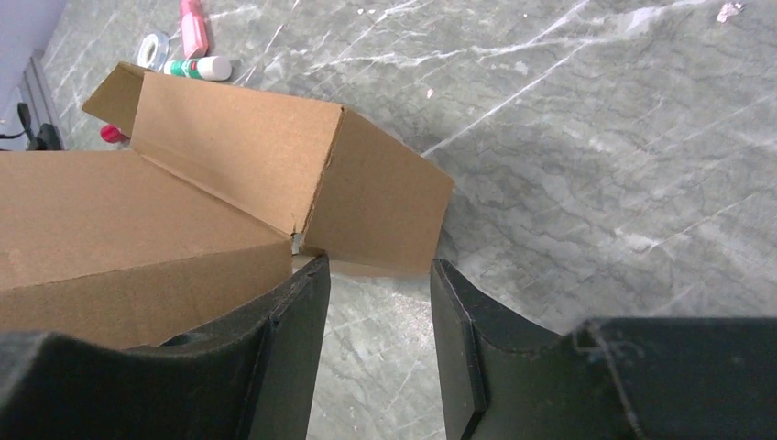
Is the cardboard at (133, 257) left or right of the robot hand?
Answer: Left.
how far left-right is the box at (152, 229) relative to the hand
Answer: 76 mm left.
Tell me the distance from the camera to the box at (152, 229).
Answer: About 132 mm.
